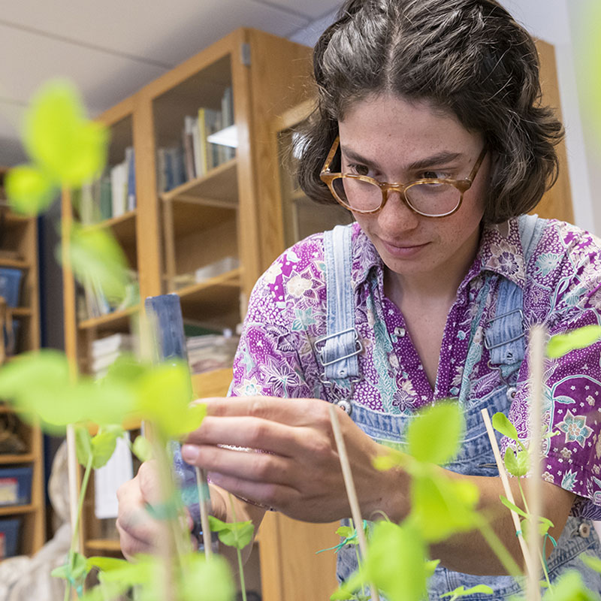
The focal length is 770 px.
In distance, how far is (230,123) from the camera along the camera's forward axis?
8.32 feet

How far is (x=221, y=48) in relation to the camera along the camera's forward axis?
8.36 feet

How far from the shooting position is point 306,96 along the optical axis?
1.15 m

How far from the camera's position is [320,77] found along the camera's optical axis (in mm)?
917

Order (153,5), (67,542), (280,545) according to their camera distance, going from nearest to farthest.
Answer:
(280,545) < (153,5) < (67,542)

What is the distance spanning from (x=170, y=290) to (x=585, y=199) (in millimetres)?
1384

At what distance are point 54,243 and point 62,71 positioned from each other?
1.19 metres

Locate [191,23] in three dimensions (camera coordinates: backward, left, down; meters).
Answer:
(-2.70, 0.38, -0.97)

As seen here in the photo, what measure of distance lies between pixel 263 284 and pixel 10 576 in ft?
8.88

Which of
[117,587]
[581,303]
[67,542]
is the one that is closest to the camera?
[117,587]

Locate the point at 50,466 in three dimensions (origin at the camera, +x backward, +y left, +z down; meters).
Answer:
(-4.04, 1.31, 0.87)

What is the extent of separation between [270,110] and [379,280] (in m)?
1.61

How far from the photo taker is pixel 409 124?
2.50 ft

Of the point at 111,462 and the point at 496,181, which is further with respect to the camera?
the point at 111,462

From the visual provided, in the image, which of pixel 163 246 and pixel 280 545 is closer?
pixel 280 545

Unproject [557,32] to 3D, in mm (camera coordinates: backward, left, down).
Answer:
(-2316, -772, -806)

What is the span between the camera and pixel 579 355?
77 centimetres

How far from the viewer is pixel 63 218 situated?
3.26m

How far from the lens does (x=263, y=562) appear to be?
2246 mm

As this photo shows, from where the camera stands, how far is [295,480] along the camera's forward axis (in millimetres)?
574

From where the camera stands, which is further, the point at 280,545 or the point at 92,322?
the point at 92,322

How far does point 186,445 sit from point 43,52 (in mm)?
2774

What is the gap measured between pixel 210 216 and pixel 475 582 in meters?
1.87
